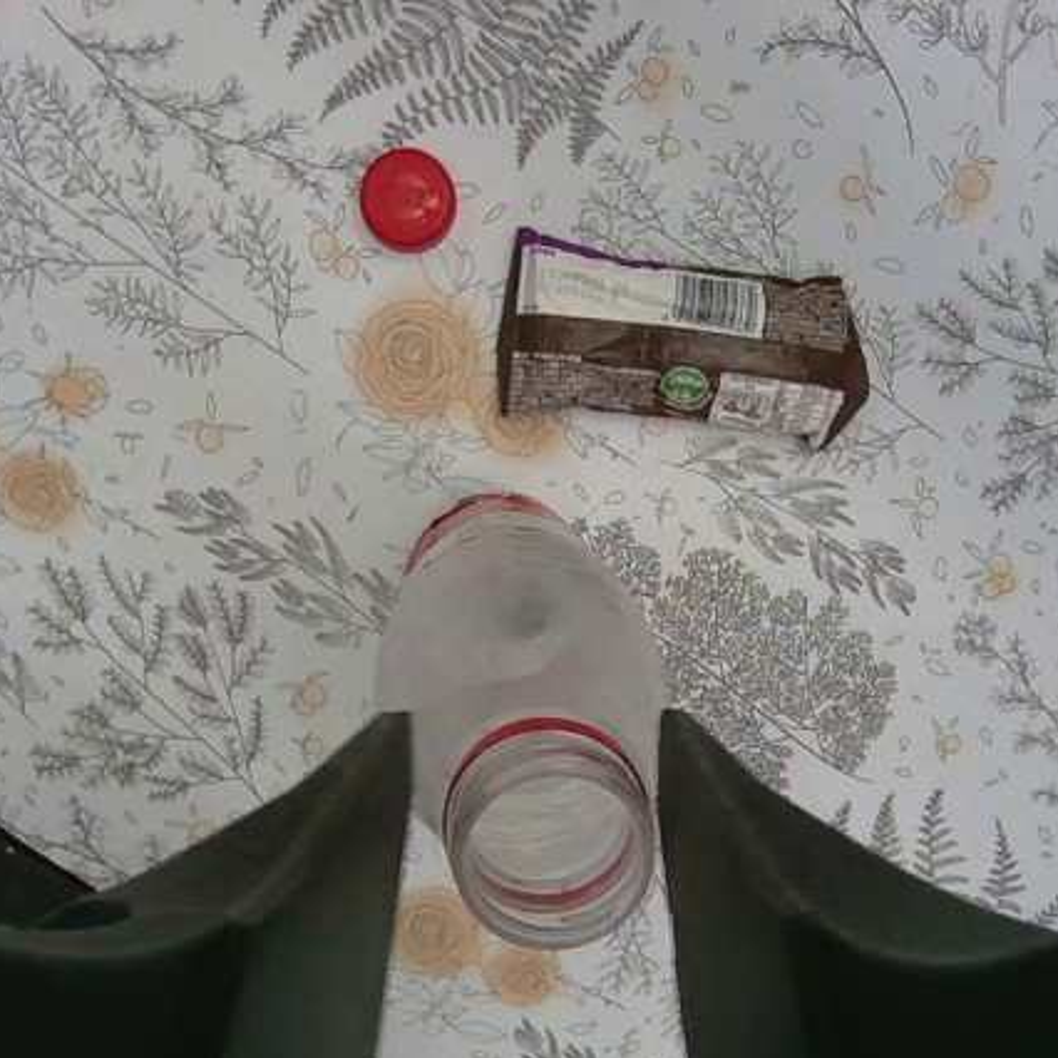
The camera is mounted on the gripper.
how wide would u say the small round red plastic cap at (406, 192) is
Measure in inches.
1.2 inches or so.
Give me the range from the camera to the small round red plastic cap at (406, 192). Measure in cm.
Close to 31.7 centimeters.
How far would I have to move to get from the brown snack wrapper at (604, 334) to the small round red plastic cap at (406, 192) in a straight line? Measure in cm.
I'd say 7.9 centimeters.
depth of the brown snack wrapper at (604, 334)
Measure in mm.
Estimated at 322 millimeters.
